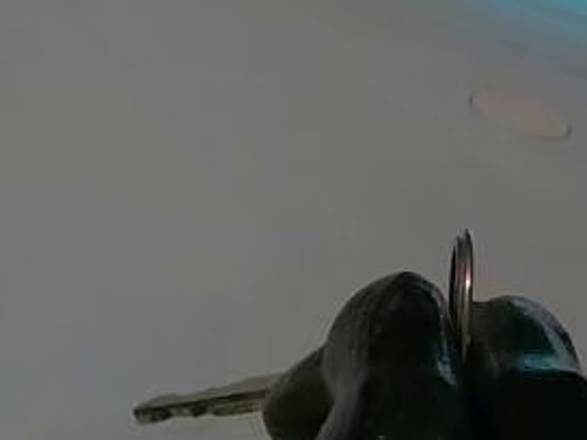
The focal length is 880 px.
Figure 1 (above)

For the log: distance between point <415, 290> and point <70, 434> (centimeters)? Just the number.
10.8

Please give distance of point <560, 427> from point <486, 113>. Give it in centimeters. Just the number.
33.5

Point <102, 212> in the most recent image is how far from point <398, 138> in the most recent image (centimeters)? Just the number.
13.4

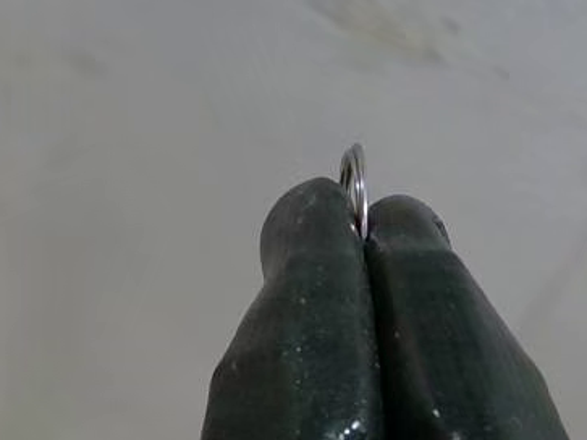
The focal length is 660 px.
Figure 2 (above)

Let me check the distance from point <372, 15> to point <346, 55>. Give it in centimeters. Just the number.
3.7

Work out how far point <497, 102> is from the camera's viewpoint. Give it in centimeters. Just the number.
49.8

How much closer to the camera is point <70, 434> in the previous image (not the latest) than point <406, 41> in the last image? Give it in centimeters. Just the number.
32.9

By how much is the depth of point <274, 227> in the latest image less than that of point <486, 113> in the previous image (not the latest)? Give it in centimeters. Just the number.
30.0

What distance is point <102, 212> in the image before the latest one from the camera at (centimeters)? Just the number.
24.5

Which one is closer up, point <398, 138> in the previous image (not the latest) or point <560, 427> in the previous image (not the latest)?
point <560, 427> in the previous image (not the latest)

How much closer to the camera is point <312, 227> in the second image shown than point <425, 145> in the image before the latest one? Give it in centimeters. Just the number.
25.9

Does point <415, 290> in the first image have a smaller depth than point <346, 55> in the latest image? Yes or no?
Yes.

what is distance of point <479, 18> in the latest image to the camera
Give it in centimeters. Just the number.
48.0

